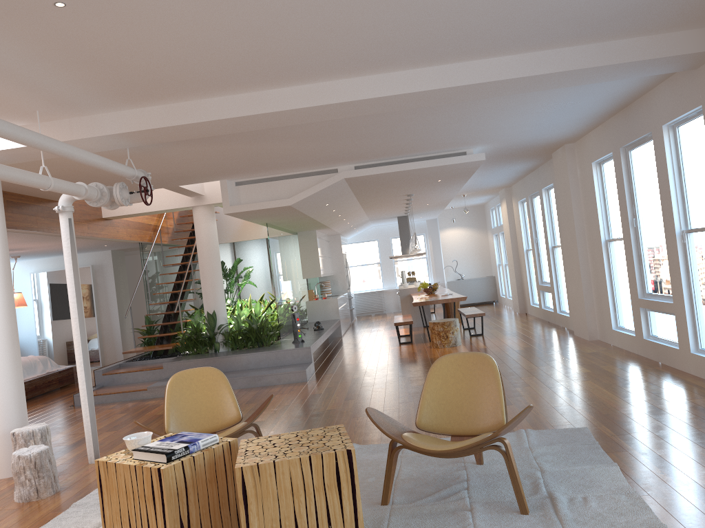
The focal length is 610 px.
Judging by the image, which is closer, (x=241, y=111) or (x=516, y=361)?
(x=241, y=111)

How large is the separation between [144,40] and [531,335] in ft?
24.8

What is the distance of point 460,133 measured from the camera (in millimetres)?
6783

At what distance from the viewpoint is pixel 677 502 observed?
119 inches

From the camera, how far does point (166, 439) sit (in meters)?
3.22

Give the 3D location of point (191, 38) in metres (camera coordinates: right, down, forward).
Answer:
(-0.94, -1.32, 3.56)

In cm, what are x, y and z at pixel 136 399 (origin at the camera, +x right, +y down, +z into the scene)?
(-280, 176, 791)

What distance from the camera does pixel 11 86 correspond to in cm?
400

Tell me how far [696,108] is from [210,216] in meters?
6.48

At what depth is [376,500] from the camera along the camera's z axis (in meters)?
3.52

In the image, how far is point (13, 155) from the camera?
5.09 metres

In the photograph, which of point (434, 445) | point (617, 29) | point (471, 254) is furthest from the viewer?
point (471, 254)

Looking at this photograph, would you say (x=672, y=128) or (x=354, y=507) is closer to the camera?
(x=354, y=507)

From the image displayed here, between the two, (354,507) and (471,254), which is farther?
(471,254)

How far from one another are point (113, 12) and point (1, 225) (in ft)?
9.13

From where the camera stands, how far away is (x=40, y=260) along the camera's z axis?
12651mm

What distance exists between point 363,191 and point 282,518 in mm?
7014

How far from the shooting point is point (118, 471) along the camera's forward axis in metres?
3.05

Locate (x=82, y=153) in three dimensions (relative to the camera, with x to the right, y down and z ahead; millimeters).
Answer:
(-1977, -810, 4477)

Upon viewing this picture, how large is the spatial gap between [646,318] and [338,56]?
466 cm

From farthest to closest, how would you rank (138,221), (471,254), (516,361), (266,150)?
(471,254) > (138,221) > (516,361) > (266,150)

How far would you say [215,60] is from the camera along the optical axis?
156 inches

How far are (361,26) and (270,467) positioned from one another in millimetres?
2573
